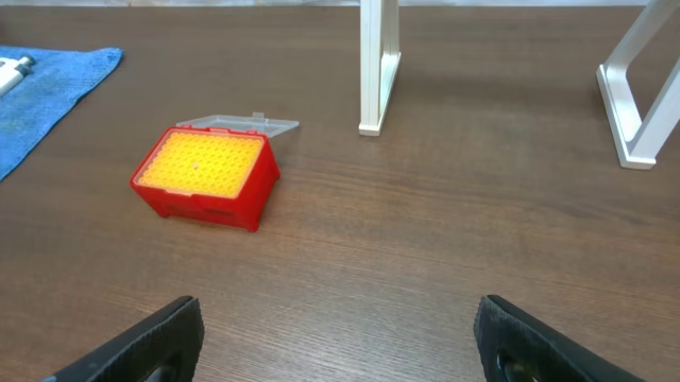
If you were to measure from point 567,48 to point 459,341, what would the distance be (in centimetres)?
45.3

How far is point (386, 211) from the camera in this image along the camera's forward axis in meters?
0.362

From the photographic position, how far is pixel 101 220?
1.303 ft

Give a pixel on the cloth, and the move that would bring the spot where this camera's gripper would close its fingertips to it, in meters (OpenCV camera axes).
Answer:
[48, 89], offset (-0.481, -0.204, 0.474)

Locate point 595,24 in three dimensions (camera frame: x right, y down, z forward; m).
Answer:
(0.387, -0.254, 0.519)

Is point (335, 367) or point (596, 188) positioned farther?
point (596, 188)

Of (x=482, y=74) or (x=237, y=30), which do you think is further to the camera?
(x=237, y=30)

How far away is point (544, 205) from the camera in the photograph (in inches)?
13.62

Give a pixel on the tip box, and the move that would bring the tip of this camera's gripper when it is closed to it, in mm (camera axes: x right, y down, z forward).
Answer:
(207,175), offset (-128, -49, 242)

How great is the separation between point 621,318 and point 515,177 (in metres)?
0.155

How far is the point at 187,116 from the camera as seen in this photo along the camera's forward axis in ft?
1.620

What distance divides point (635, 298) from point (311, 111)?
1.277 ft

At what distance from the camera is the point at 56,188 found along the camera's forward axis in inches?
17.17

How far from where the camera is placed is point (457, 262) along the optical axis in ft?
1.050

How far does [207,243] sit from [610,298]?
37.1 centimetres

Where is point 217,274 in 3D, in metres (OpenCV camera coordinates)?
(-0.118, 0.079, 0.340)

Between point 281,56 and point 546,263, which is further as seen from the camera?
point 281,56

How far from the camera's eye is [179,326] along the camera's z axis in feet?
0.285

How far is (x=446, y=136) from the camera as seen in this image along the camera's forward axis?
417mm
